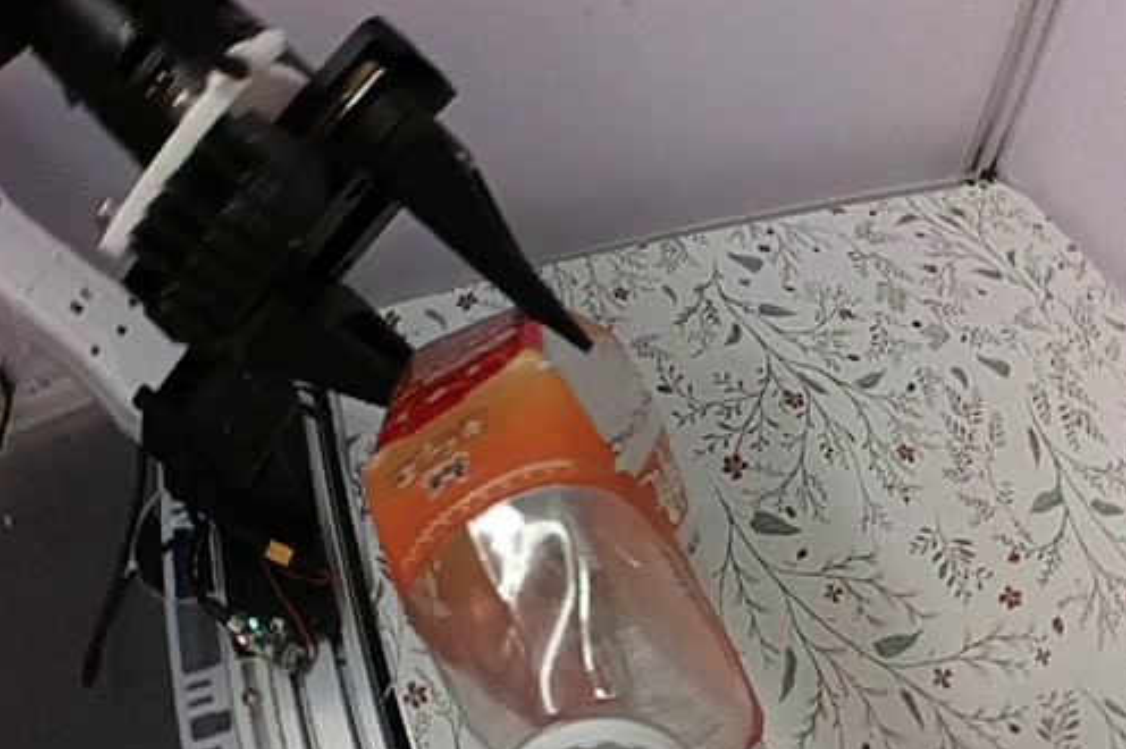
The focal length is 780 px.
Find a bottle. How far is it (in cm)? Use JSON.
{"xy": [525, 491], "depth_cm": 12.8}
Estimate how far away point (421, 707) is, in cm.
40.4
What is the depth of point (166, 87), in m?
0.164
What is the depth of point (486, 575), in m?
0.125
